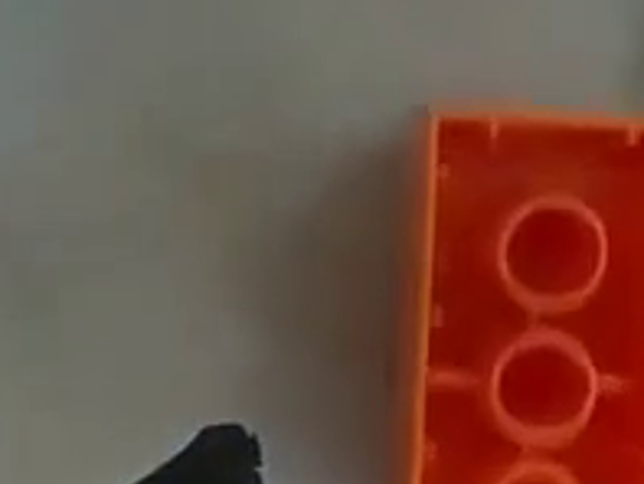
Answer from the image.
how far away is the orange brick at (547, 377) from the camera in this shot
Use m. Leave out the unit.
0.123
how far away is the surface at (322, 217) from the camera in this shot
Use m. Leave out the unit.
0.141
how far away is the surface at (603, 237) from the camera in this shot
Use m. Leave out the unit.
0.120
how far away is the surface at (220, 449) from the camera in this shot
Use m. Leave out the unit.
0.098
how far away is the surface at (125, 204) from the camera in this shot
Use m. Leave out the unit.
0.139
how far away is the surface at (161, 214) from the camera in this shot
Use m. Leave out the unit.
0.140
Give me the range from the camera to the surface at (511, 325). Use m. Leave out the unit.
0.123
